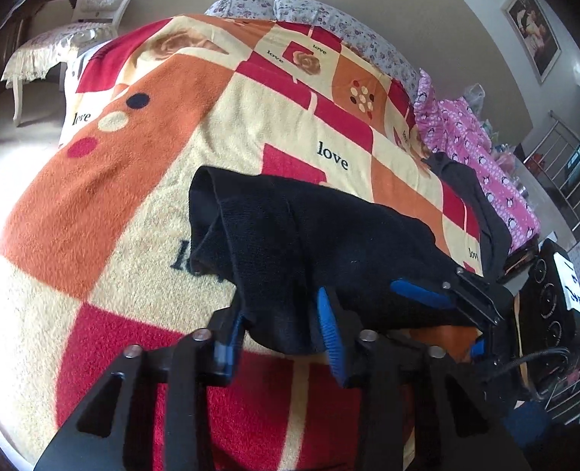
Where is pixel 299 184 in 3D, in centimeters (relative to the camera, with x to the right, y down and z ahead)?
(0.8, -4.2, 19.0)

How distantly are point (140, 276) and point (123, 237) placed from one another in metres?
0.029

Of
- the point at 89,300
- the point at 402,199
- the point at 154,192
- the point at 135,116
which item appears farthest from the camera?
the point at 402,199

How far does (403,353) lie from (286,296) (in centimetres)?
7.1

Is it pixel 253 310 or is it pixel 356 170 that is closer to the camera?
pixel 253 310

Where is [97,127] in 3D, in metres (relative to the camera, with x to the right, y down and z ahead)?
(-0.185, -0.105, 0.151)

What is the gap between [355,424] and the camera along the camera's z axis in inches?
4.84

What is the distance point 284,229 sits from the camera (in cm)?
15.0

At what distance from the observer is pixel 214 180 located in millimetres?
148

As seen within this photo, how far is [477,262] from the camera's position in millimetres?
499

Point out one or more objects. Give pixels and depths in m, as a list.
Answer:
- dark grey garment (473, 200): 0.761 m
- patterned blanket (225, 132): 0.242 m

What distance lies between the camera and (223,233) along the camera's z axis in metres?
0.130

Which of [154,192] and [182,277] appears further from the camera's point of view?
[154,192]

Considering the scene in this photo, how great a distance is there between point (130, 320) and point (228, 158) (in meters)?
0.174

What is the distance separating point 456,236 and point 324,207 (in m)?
0.491

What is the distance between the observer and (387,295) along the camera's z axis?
172mm

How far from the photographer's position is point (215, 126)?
23.8 centimetres

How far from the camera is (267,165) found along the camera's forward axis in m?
0.244
